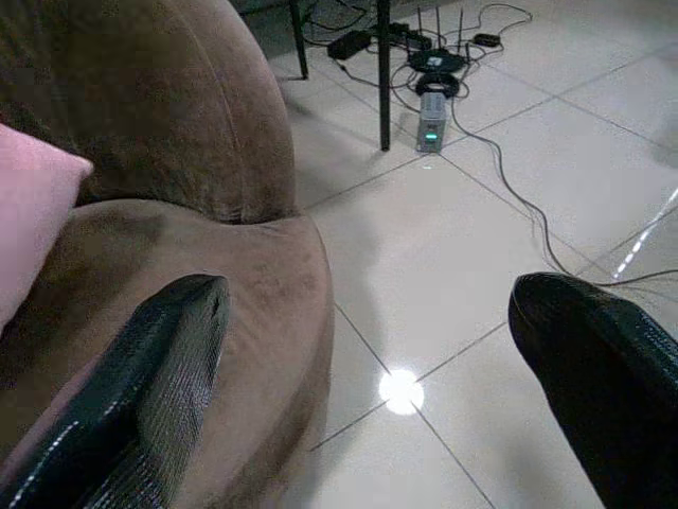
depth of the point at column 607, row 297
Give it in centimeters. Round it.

Roughly 8 cm.

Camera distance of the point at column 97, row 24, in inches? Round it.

Roughly 21 in.

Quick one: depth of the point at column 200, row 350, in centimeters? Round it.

Roughly 8 cm.

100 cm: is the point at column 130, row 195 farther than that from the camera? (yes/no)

No.

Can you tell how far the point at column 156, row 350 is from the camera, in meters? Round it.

Roughly 0.07 m.

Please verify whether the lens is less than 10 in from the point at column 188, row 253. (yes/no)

No.

